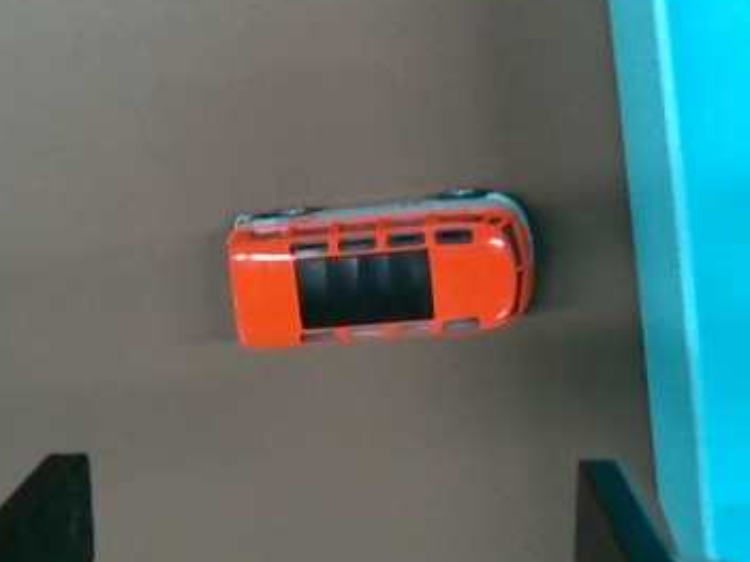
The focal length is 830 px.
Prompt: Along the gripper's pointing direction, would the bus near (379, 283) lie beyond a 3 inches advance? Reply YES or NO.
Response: YES

